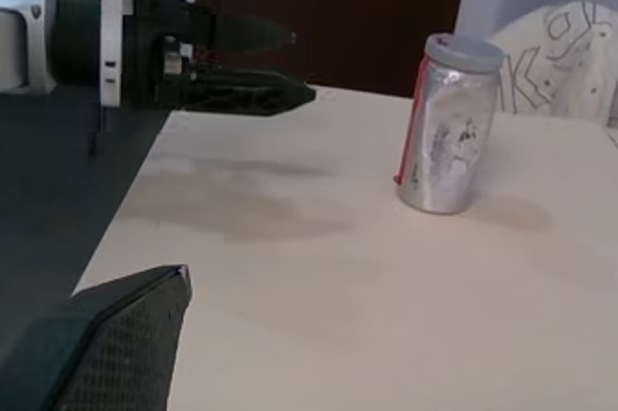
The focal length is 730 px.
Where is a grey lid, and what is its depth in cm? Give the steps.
Pixel: (474, 55)
Edges: (425, 44), (500, 63)
Size in pixels = √((500 - 425)² + (63 - 44)²) = 77 px
Physical size ≈ 4.8 cm
Distance from the camera = focal length × physical size / size in pixels = 730 × 4.8 / 77 = 45.5 cm
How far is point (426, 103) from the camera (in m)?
0.46
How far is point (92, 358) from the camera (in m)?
0.07
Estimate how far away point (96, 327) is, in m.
0.07
